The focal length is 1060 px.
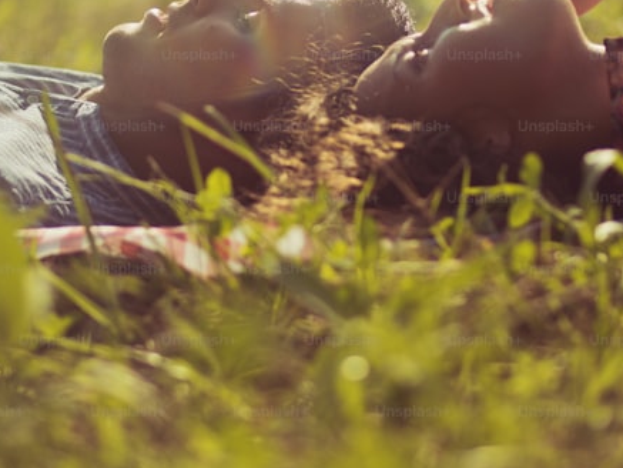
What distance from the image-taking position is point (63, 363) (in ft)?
6.81

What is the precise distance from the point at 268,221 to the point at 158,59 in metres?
0.94

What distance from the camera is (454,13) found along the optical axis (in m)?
2.74

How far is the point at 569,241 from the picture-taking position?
7.60ft

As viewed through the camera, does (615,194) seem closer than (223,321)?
No

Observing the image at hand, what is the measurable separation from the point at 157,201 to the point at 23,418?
1.28m

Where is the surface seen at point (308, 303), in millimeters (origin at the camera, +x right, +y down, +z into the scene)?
(-5, 127, 1980)

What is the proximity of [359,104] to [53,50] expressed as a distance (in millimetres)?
2667

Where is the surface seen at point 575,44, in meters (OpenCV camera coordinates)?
(0.68, -0.49, 2.68)

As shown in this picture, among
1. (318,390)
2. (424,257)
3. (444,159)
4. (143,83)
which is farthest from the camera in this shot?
(143,83)

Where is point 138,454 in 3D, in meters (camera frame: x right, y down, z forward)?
(-0.28, 0.35, 1.74)

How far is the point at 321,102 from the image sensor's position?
283cm

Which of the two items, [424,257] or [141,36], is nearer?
[424,257]

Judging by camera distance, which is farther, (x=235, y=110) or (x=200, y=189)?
(x=235, y=110)

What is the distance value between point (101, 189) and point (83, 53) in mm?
2153

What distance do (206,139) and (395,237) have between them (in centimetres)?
86

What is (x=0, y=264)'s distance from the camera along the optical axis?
5.73ft

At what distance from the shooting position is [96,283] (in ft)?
7.15

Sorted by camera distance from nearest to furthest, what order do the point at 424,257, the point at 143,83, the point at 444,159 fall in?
the point at 424,257
the point at 444,159
the point at 143,83

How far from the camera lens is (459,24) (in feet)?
8.81

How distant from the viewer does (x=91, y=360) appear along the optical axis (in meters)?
1.99

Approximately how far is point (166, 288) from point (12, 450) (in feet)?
1.97

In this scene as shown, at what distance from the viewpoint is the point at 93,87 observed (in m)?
3.77
